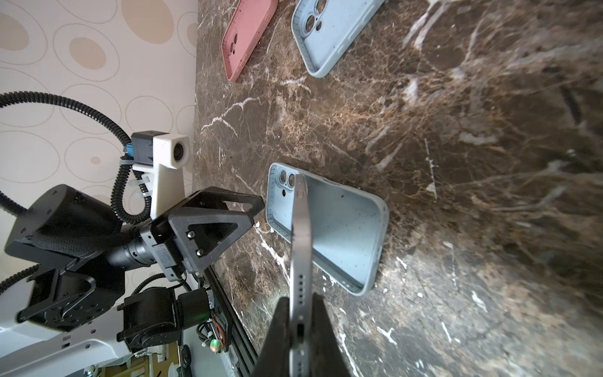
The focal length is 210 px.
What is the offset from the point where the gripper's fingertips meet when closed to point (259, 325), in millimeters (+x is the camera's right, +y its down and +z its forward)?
(-59, 137, 212)

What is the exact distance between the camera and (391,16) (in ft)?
0.471

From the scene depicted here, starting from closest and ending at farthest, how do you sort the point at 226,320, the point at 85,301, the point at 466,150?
the point at 466,150 < the point at 85,301 < the point at 226,320

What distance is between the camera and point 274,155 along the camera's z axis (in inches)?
10.38

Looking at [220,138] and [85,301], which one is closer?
[85,301]

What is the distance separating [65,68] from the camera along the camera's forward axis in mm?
454

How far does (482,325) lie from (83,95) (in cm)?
74.5

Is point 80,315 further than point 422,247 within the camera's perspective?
Yes

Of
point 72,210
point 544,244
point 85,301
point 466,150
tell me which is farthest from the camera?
point 85,301

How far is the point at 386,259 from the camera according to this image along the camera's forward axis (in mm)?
150

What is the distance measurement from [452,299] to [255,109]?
286 millimetres

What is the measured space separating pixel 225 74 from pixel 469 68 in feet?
1.246

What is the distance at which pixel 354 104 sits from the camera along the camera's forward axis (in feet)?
0.553

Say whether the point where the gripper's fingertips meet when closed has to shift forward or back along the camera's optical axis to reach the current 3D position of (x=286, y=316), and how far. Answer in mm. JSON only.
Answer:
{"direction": "back", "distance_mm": 17}

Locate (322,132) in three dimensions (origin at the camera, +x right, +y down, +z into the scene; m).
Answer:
(0.020, -0.048, 0.197)

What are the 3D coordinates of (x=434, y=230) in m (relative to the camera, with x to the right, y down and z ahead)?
(0.079, 0.024, 0.126)

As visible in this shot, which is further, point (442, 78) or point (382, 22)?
point (382, 22)

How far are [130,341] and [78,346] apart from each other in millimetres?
64

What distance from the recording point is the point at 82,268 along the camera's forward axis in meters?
0.230

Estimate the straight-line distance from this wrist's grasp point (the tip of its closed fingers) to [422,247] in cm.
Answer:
8.6

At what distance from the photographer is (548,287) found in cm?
9.2

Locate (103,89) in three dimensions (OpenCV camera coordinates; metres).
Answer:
(-0.467, -0.217, 0.495)

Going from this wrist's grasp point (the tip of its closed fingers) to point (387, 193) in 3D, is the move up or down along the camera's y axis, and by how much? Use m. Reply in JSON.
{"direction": "up", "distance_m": 0.046}

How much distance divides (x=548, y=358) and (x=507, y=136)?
94mm

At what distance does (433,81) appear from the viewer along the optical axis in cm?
12.5

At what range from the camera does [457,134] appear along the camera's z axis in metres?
0.116

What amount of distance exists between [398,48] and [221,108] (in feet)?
1.135
